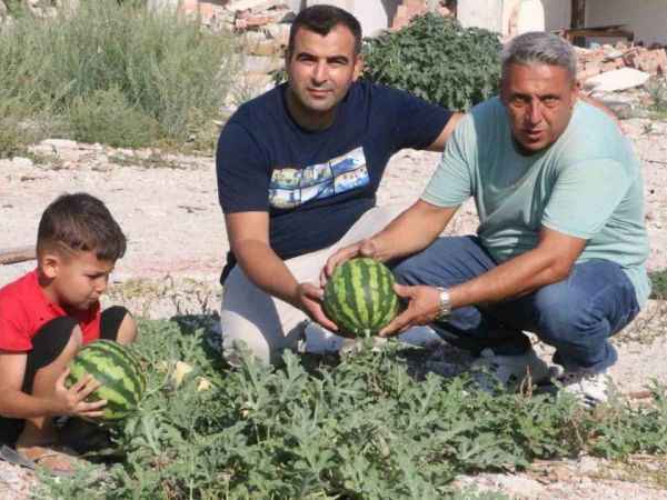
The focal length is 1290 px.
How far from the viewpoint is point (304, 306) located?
4.90 meters

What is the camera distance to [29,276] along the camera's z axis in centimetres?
453

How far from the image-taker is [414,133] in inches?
224

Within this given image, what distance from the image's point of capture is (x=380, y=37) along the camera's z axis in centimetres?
1409

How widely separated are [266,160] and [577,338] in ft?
4.69

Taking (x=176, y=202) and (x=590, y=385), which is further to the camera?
(x=176, y=202)

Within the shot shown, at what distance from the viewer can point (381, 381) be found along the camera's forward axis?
181 inches

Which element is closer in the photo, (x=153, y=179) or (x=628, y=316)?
(x=628, y=316)

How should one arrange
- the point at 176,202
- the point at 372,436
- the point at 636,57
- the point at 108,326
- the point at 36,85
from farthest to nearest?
the point at 636,57 > the point at 36,85 > the point at 176,202 > the point at 108,326 > the point at 372,436

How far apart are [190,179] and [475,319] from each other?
5.45 meters

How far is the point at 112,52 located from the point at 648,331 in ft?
25.0

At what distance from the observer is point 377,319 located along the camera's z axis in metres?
4.74

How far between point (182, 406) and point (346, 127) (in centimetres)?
167

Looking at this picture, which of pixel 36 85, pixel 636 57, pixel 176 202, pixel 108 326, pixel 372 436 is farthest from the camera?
pixel 636 57

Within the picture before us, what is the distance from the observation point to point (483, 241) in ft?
17.9

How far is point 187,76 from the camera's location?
12250 mm

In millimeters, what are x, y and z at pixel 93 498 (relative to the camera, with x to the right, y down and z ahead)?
(-736, 763, 3934)

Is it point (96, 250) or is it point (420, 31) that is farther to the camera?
point (420, 31)

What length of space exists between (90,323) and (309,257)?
3.96 ft

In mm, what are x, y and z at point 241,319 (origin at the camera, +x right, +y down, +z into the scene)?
(-395, 299, 5531)

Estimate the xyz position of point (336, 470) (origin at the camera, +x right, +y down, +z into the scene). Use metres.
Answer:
(0.01, 0.67, 3.91)

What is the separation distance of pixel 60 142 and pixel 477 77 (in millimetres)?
4420

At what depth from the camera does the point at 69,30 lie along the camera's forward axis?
12.8 m
